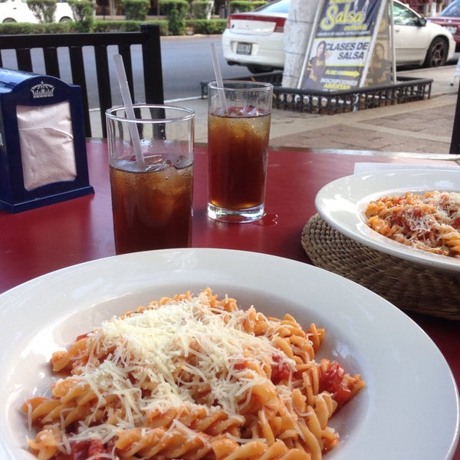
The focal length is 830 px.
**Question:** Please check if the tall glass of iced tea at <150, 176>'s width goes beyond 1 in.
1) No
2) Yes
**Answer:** 2

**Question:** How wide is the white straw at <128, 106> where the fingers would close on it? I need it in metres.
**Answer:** 0.006 m

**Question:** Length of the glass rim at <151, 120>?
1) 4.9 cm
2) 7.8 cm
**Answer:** 2

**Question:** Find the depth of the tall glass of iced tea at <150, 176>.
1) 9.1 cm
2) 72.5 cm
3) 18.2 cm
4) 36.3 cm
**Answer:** 2

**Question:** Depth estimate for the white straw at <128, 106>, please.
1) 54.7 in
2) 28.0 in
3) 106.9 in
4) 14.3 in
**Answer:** 2

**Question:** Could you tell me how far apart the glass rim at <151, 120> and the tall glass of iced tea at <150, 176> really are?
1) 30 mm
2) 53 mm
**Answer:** 2

